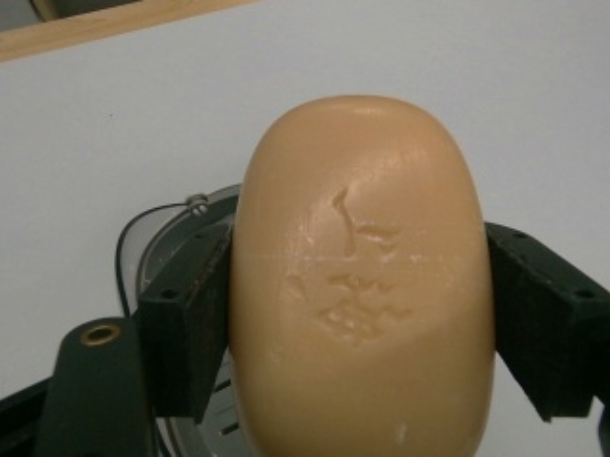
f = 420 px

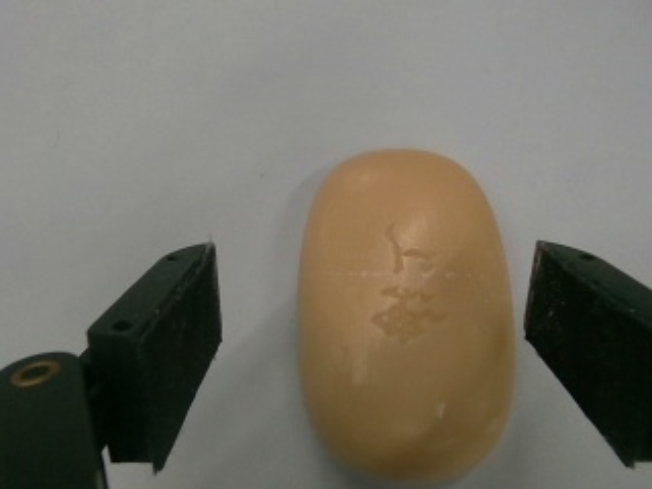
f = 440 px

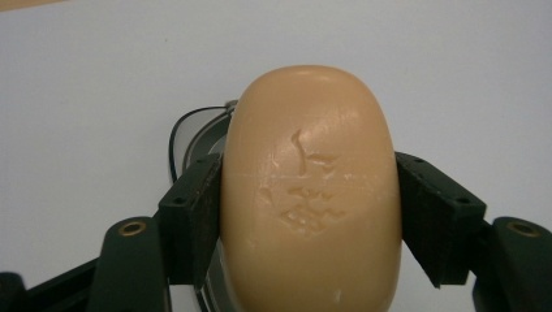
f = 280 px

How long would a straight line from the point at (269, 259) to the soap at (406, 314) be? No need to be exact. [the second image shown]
approx. 2 inches

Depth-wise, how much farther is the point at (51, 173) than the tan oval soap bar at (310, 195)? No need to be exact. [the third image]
approx. 5 inches

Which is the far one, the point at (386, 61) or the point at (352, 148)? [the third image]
the point at (386, 61)

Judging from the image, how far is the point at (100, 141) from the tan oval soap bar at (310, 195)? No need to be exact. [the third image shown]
approx. 8 inches

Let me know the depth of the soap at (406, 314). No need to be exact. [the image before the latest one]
approx. 4 inches

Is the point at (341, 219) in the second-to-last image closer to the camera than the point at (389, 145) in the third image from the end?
no

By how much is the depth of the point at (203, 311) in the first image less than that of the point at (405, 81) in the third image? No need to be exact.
6 inches

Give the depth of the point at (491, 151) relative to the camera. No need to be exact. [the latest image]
approx. 8 inches

